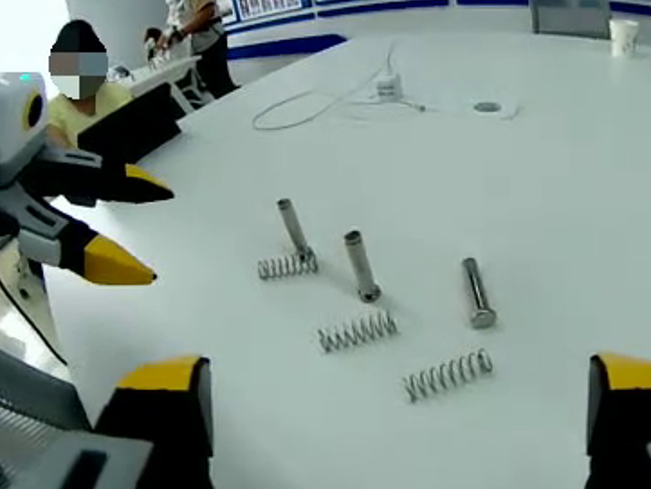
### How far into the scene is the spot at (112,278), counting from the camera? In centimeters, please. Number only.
21.2

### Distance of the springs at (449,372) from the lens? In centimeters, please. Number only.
21.2

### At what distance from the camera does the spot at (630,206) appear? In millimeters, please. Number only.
259

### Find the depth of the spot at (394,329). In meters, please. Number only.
0.250

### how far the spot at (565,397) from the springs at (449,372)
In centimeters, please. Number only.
7.1

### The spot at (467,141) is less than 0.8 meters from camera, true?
yes

